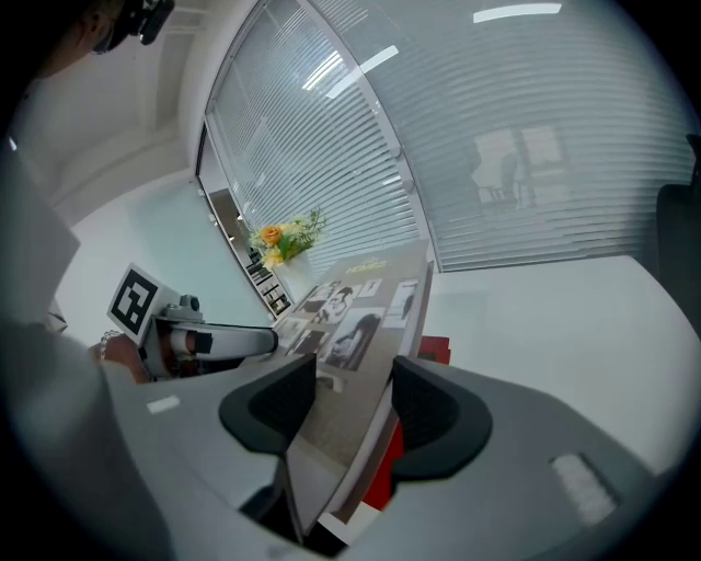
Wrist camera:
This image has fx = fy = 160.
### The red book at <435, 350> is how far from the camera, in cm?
23.2 centimeters

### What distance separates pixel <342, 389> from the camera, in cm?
8.8 centimeters

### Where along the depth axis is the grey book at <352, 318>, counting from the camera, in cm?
12.2 centimeters

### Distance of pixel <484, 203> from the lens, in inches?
13.2 inches

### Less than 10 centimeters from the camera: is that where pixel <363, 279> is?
no

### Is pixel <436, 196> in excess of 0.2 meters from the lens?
yes

